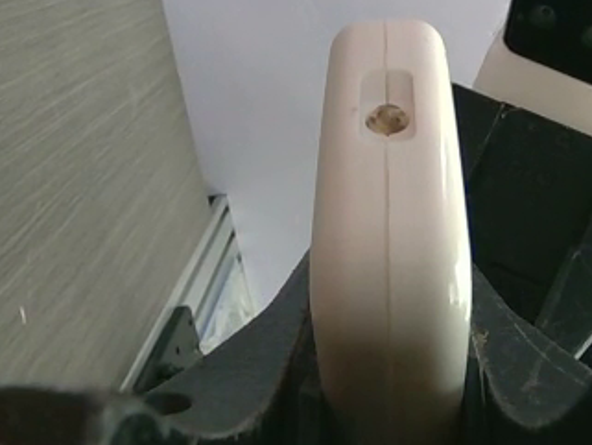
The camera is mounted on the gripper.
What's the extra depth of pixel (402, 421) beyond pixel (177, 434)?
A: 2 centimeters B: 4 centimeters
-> B: 4 centimeters
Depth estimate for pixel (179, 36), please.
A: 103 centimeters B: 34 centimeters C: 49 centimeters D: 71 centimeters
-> D: 71 centimeters
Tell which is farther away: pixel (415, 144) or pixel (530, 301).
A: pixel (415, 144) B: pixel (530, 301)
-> B: pixel (530, 301)
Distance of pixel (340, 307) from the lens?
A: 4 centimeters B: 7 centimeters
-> B: 7 centimeters
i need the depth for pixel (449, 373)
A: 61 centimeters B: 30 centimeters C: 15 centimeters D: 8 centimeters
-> D: 8 centimeters
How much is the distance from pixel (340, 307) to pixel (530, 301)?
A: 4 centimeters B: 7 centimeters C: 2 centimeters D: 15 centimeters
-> D: 15 centimeters
